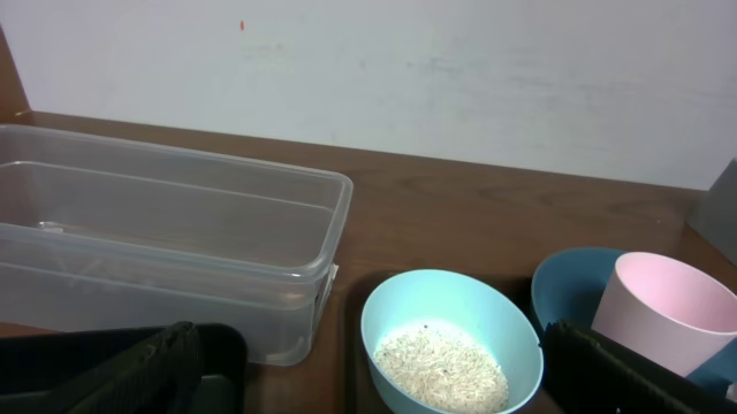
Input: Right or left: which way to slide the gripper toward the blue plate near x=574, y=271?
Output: In the photo, the blue plate near x=574, y=271 is found to the right of the gripper.
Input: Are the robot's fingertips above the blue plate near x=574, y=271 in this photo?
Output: No.
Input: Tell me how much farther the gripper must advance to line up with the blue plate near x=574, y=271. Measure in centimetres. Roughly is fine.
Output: Only counting the approach direction, the blue plate near x=574, y=271 is forward of the fingertip plane by 22 centimetres.
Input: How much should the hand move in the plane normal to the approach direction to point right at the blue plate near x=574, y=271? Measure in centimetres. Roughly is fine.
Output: The in-plane displacement from the gripper axis to the blue plate near x=574, y=271 amounts to 19 centimetres to the right and 14 centimetres down.
